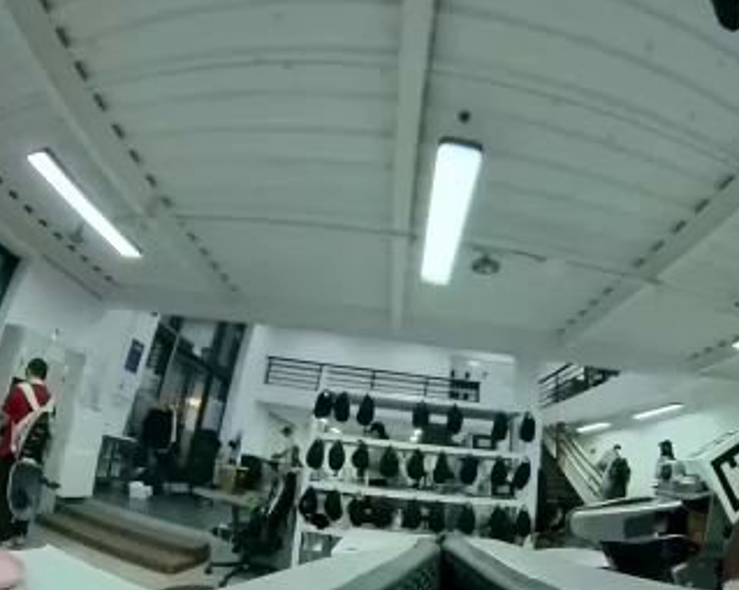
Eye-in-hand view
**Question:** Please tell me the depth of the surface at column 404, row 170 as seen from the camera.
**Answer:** 76.9 in

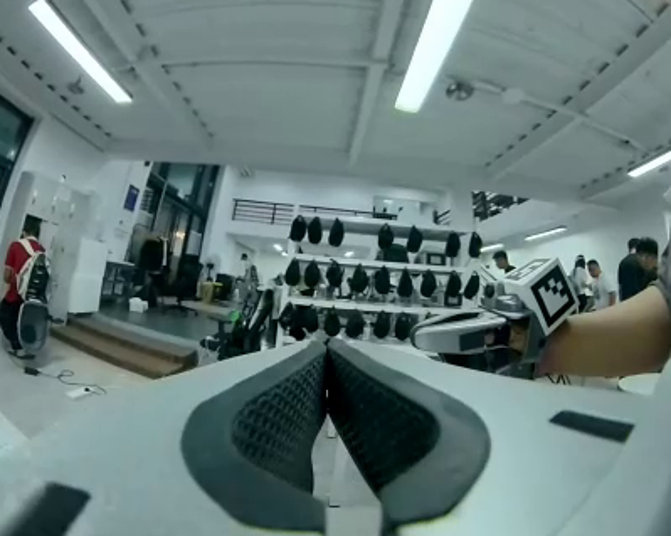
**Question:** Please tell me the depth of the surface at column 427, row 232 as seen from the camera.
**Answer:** 102.6 in

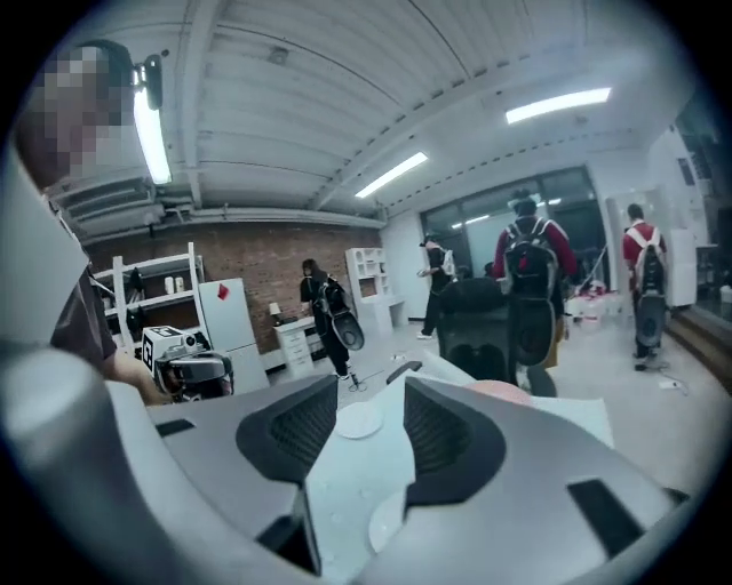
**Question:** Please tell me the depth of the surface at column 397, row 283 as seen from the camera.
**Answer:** 174.8 in

